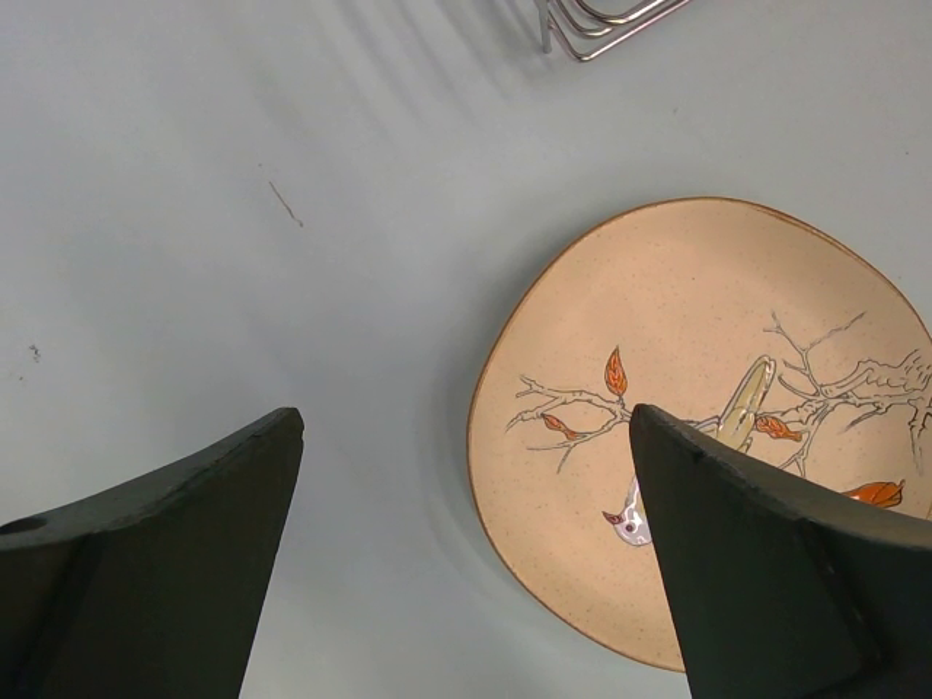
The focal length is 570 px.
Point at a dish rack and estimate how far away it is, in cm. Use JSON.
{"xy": [593, 29], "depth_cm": 25.7}
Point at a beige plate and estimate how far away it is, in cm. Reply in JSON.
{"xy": [720, 312], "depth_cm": 25.5}
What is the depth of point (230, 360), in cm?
26.5
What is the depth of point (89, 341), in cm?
26.5
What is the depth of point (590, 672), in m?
0.270
